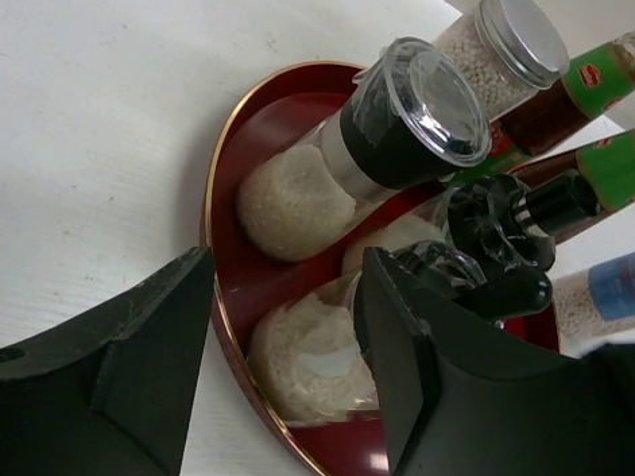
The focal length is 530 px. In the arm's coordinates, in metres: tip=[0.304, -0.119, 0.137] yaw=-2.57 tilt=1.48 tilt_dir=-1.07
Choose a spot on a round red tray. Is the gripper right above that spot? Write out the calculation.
Round red tray: at (295, 97)
Spot straight below the gripper: (127, 361)
Error right in the picture ≈ 0.080 m
Error up in the picture ≈ 0.193 m
Picture right, in the arm's axes = (cos(yaw), sin(yaw)) = (cos(-2.57), sin(-2.57)) = (-0.841, -0.541)
Picture up, in the arm's axes = (-sin(yaw), cos(yaw)) = (0.541, -0.841)
Move = error right × picture right + error up × picture up = 0.080 × (-0.841, -0.541) + 0.193 × (0.541, -0.841) = (0.037, -0.206) m
New position = tip + move = (0.304, -0.119) + (0.037, -0.206) = (0.341, -0.325) m
Distance to move = √(0.037² + (-0.206)²) = 0.209 m
Lined up (within 0.02 m)? 0.209 ≥ 0.02, so no
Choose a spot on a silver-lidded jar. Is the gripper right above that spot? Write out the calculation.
Silver-lidded jar: at (506, 45)
Spot straight below the gripper: (127, 361)
Error right in the picture ≈ 0.109 m
Error up in the picture ≈ 0.137 m
Picture right, in the arm's axes = (cos(yaw), sin(yaw)) = (cos(-2.57), sin(-2.57)) = (-0.841, -0.541)
Picture up, in the arm's axes = (-sin(yaw), cos(yaw)) = (0.541, -0.841)
Move = error right × picture right + error up × picture up = 0.109 × (-0.841, -0.541) + 0.137 × (0.541, -0.841) = (-0.018, -0.174) m
New position = tip + move = (0.304, -0.119) + (-0.018, -0.174) = (0.286, -0.293) m
Distance to move = √((-0.018)² + (-0.174)²) = 0.175 m
Lined up (within 0.02 m)? 0.175 ≥ 0.02, so no
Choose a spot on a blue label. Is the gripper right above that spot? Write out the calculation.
Blue label: at (623, 286)
Spot straight below the gripper: (127, 361)
Error right in the picture ≈ 0.355 m
Error up in the picture ≈ 0.099 m
Picture right, in the arm's axes = (cos(yaw), sin(yaw)) = (cos(-2.57), sin(-2.57)) = (-0.841, -0.541)
Picture up, in the arm's axes = (-sin(yaw), cos(yaw)) = (0.541, -0.841)
Move = error right × picture right + error up × picture up = 0.355 × (-0.841, -0.541) + 0.099 × (0.541, -0.841) = (-0.245, -0.275) m
New position = tip + move = (0.304, -0.119) + (-0.245, -0.275) = (0.059, -0.394) m
Distance to move = √((-0.245)² + (-0.275)²) = 0.368 m
Lined up (within 0.02 m)? 0.368 ≥ 0.02, so no
